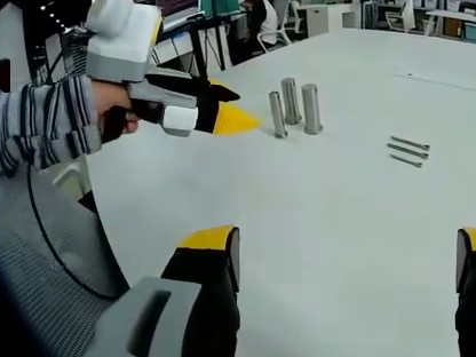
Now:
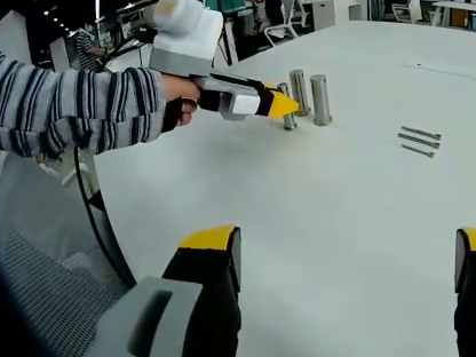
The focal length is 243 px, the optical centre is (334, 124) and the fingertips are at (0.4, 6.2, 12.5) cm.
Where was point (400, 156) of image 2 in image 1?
[389, 166]
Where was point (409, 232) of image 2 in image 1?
[398, 240]
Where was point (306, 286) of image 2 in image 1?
[299, 291]
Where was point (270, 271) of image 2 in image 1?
[264, 276]
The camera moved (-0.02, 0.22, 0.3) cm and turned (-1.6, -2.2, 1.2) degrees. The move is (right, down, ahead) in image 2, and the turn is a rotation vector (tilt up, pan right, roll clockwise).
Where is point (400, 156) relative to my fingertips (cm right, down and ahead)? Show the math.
Same point in image 1: (389, 166)
Lens distortion: small
With the camera's turn undone = (389, 166) rotated by (1.6, 2.2, -1.2) degrees = (399, 158)
Shift in y = 158 - 156 = 2 px, too small to triangulate
Estimated depth ≈ 25.5 cm
Right of the camera ≈ 7.1 cm
Down from the camera ≈ 3.5 cm
Offset = (right, down, depth) - fingertips = (7.1, 3.5, 25.5) - (0.4, 6.2, 12.5) = (6.7, -2.7, 13.0) cm
Between the fingers? no
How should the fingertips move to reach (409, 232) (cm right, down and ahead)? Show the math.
Same point in image 1: (398, 240)
Lens distortion: too large to triangulate
Estimated depth ≈ 17.4 cm
Right of the camera ≈ 5.9 cm
Down from the camera ≈ 8.7 cm
Offset = (right, down, depth) - fingertips = (5.9, 8.7, 17.4) - (0.4, 6.2, 12.5) = (5.5, 2.5, 4.9) cm
Between the fingers? no
